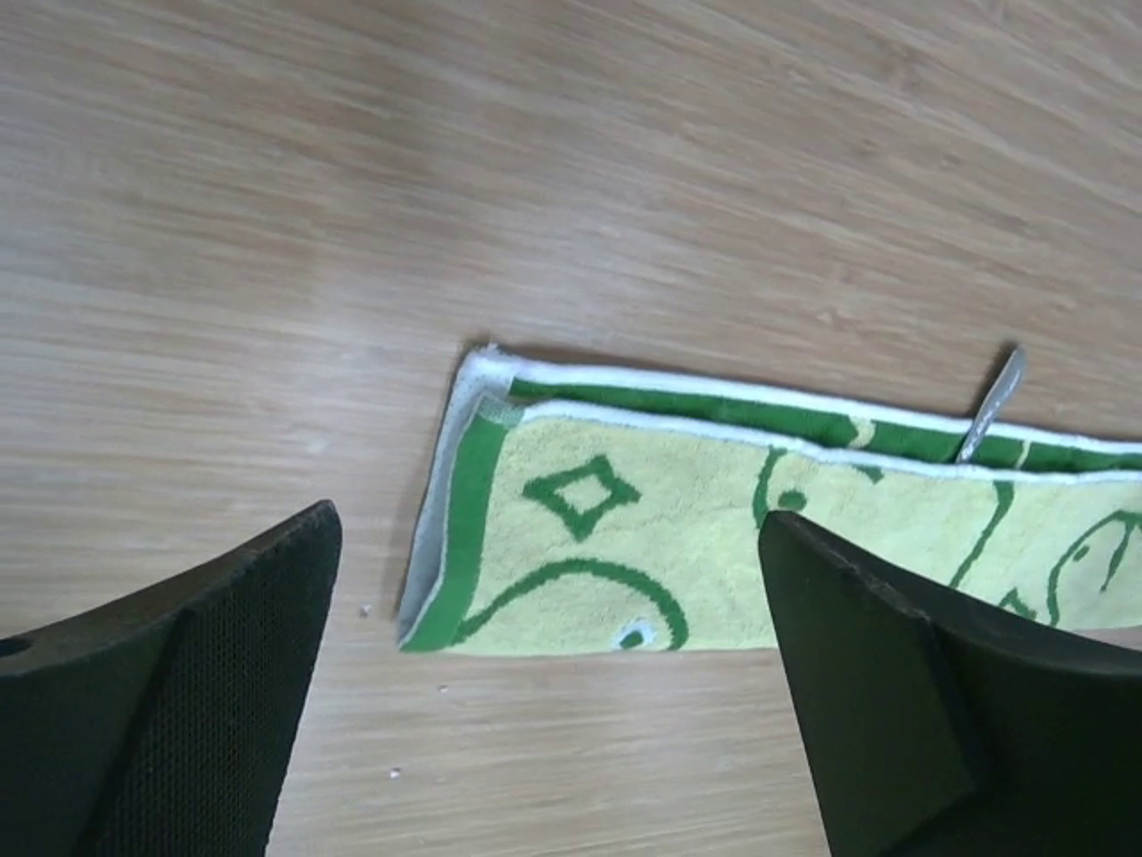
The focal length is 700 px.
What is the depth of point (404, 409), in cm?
22.2
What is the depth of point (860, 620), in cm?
10.0
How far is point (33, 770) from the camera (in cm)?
6.1
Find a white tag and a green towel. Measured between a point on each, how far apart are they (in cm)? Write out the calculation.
White tag: pixel (1009, 379), depth ≈ 30.8 cm
Green towel: pixel (600, 499), depth ≈ 25.9 cm
Gap in the image plane ≈ 19.0 cm
Depth gap = 30.8 - 25.9 = 4.9 cm
Straight-line distance = sqrt(gap in the image plane^2 + depth gap^2) = sqrt(19.0^2 + 4.9^2) = 19.6 cm
